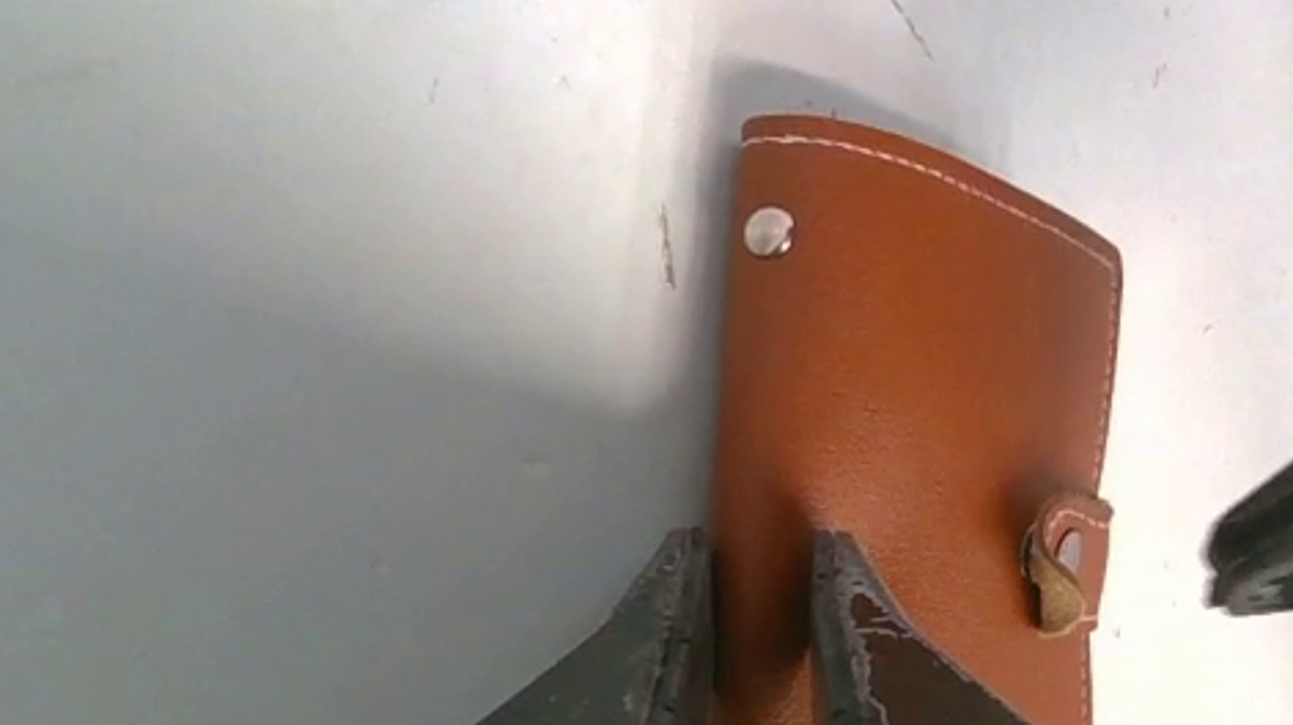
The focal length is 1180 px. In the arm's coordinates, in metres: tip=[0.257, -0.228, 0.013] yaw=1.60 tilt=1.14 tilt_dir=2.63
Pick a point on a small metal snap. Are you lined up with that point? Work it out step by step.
Small metal snap: pixel (770, 229)
Going straight down, the gripper lands at: (756, 559)
Error right in the image ≈ 0.004 m
Error up in the image ≈ 0.042 m
Image right, in the arm's axes = (cos(yaw), sin(yaw)) = (cos(1.60), sin(1.60)) = (-0.029, 1.000)
Image up, in the arm's axes = (-sin(yaw), cos(yaw)) = (-1.000, -0.029)
Move = error right · image right + error up · image up = 0.004 · (-0.029, 1.000) + 0.042 · (-1.000, -0.029) = (-0.042, 0.003) m
New position = tip + move = (0.257, -0.228) + (-0.042, 0.003) = (0.215, -0.225) m
Distance to move = √((-0.042)² + 0.003²) = 0.042 m
Lined up (within 0.02 m)? 0.042 ≥ 0.02, so no
